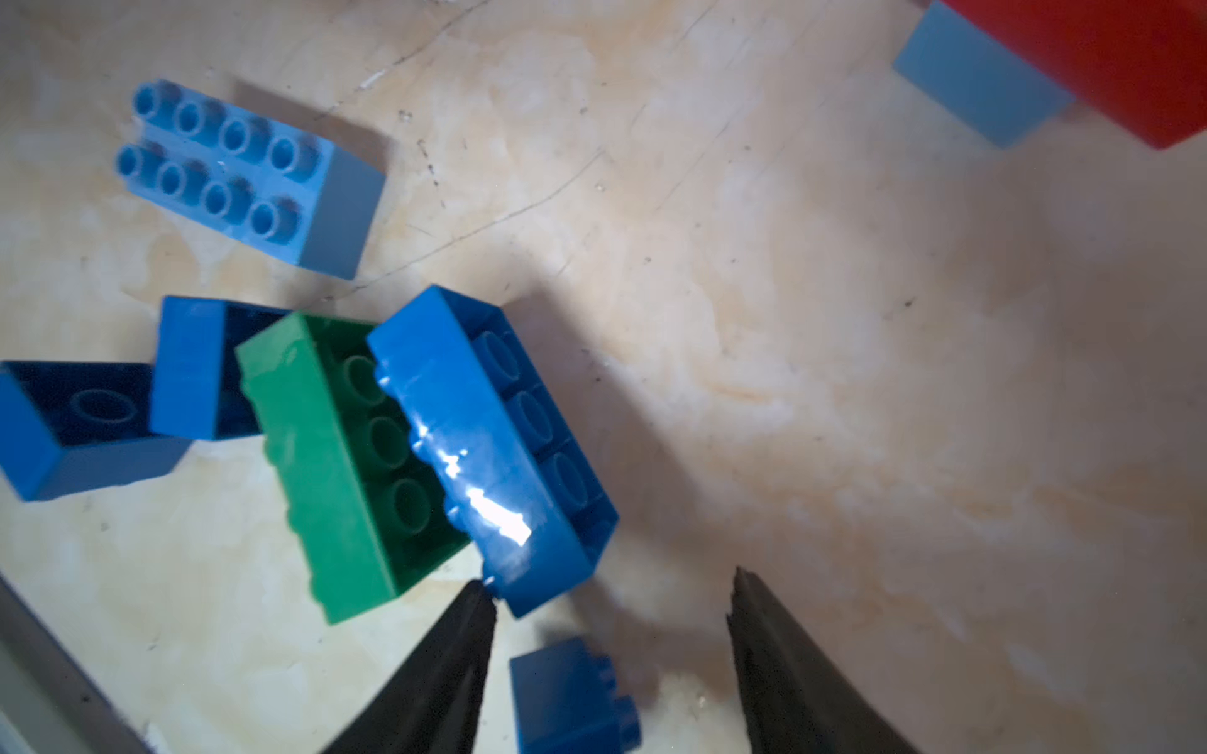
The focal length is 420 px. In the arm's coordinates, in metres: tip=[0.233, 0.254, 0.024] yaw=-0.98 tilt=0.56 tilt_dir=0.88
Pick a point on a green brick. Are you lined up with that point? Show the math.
Green brick: at (366, 496)
Going straight down, the gripper lands at: (622, 577)
Gap right in the image ≈ -0.054 m
Gap up in the image ≈ 0.024 m
Image right, in the arm's axes = (cos(yaw), sin(yaw)) = (cos(-0.98), sin(-0.98)) = (0.557, -0.830)
Image up, in the arm's axes = (-sin(yaw), cos(yaw)) = (0.830, 0.557)
Move = gap right × image right + gap up × image up = -0.054 × (0.557, -0.830) + 0.024 × (0.830, 0.557) = (-0.010, 0.058) m
Goal = tip + move = (0.233, 0.254) + (-0.010, 0.058) = (0.223, 0.312) m
Length of the move = √((-0.010)² + 0.058²) = 0.059 m
Lined up (within 0.02 m)? 0.059 ≥ 0.02, so no
